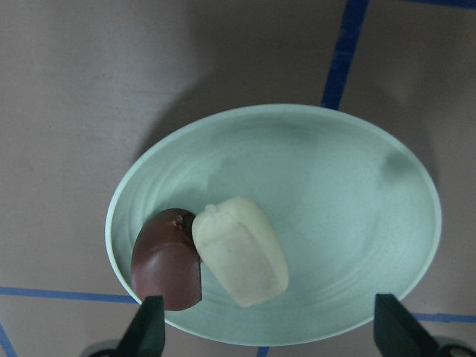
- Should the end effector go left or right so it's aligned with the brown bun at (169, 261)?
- Left
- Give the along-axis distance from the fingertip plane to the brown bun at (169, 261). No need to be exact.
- About 35 millimeters
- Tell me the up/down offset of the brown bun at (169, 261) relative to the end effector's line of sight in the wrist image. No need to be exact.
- Up: 7 millimeters
